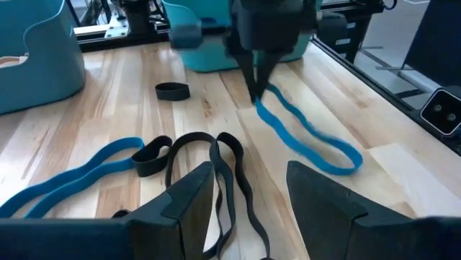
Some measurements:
Which side of the image would the light blue basket near <40, 81> move toward on its way to the blue strip near <269, 118>, the left or the right?

right

Which lateral direction should the end effector move to get clear of the teal basket near <204, 60>?

right

Hey, in this wrist-cam shot, is the blue strip near <269, 118> down or up from the teal basket near <204, 60>?

down

